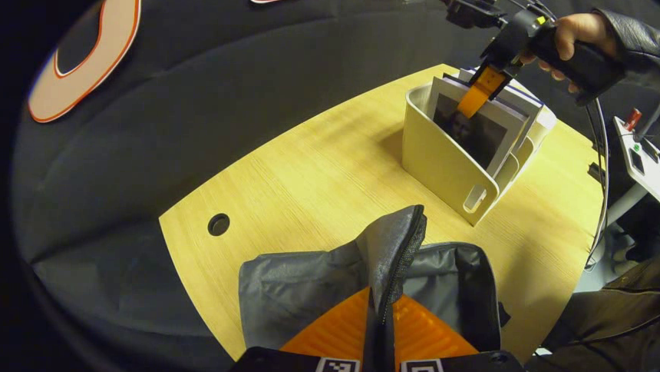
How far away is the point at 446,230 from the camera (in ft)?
1.39

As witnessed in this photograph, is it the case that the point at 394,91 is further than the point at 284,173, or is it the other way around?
the point at 394,91

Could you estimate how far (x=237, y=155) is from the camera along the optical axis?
1.982 ft

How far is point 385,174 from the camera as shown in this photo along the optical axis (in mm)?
533

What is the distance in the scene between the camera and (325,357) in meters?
0.07

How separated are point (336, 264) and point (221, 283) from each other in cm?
24.8

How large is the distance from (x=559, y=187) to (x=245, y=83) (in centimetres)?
78.7

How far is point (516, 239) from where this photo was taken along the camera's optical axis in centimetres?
37.5

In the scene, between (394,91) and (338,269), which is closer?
(338,269)

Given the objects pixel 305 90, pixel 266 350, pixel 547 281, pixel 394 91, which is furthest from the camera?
pixel 394 91

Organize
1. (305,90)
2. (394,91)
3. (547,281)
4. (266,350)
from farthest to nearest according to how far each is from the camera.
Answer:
1. (394,91)
2. (305,90)
3. (547,281)
4. (266,350)

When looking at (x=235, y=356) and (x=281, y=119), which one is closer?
(x=235, y=356)

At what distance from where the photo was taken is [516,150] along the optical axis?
0.37 meters

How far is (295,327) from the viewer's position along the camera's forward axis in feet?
1.06

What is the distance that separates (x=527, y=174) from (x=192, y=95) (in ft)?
2.53

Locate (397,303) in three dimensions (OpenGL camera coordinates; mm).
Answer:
(33, -70, -112)

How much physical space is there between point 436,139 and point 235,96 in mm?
406

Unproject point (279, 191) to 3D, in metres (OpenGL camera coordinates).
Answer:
(-0.114, -0.014, -0.546)

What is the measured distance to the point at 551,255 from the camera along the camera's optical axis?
330mm

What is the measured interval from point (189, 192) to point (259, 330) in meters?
0.43

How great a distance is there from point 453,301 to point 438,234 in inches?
6.15

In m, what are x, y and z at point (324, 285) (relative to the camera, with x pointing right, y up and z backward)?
(-0.015, -0.180, -0.366)

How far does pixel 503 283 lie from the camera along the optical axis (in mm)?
327
